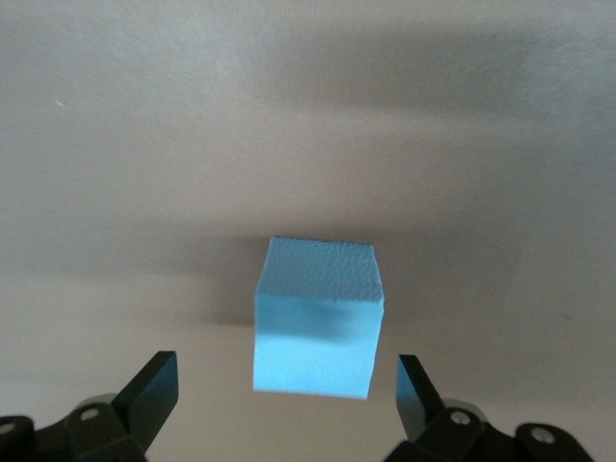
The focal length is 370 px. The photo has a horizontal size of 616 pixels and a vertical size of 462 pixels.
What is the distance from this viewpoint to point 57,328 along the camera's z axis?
0.811 feet

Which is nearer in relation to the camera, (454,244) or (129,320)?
(454,244)

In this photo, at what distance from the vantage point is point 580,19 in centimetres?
16.3

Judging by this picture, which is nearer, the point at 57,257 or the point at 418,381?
the point at 418,381

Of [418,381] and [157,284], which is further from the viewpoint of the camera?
[157,284]

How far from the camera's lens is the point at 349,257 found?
19.8 cm

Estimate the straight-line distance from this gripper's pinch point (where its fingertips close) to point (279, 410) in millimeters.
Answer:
126

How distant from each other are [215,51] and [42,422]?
0.305 metres

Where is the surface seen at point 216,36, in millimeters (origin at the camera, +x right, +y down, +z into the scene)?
(-44, -92, 171)

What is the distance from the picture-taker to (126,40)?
6.82 inches

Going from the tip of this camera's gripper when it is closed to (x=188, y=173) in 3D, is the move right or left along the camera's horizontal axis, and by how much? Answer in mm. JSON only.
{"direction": "left", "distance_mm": 55}

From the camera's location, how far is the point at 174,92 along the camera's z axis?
7.17 inches

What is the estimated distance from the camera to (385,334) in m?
0.238

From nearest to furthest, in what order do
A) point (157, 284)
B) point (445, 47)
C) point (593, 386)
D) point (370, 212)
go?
point (445, 47)
point (370, 212)
point (157, 284)
point (593, 386)

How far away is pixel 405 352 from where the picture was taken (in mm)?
244

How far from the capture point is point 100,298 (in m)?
0.236

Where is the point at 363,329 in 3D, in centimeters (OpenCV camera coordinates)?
(2.3, 4.1, 16.2)

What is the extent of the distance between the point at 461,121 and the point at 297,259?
0.348 ft

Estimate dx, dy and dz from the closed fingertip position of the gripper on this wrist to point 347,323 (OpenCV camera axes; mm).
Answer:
(26, -24, -3)

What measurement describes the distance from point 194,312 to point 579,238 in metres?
0.231

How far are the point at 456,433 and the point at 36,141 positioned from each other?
231 millimetres

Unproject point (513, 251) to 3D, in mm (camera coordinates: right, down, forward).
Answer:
(115, 9, 211)

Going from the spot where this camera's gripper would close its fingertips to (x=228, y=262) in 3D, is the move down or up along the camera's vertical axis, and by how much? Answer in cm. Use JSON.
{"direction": "up", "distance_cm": 4.6}

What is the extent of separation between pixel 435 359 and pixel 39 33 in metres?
0.283

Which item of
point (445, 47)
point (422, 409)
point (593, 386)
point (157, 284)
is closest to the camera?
point (422, 409)

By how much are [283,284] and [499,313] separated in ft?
0.474

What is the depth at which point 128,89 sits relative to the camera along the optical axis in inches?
7.17
